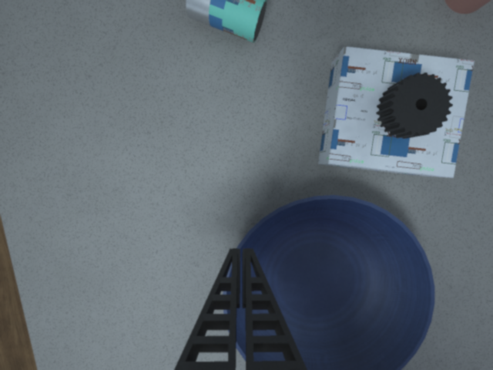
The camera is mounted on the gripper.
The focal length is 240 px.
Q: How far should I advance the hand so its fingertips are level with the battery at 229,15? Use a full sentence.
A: The gripper's remaining advance to be level with the battery at 229,15 is 6.7 in.
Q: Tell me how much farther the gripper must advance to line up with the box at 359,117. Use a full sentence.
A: The approach depth from the fingertips to the box at 359,117 is about 4.4 in.
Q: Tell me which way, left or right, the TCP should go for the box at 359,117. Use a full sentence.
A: Relative to my fingers, the box at 359,117 is on my right.
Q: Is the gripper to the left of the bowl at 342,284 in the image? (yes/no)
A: yes
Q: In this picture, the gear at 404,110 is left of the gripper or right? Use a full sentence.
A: Relative to the end effector, the gear at 404,110 falls on the right.
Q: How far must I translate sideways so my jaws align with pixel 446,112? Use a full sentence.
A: With respect to the gripper tips, the lateral displacement of pixel 446,112 is 5.9 in to the right.
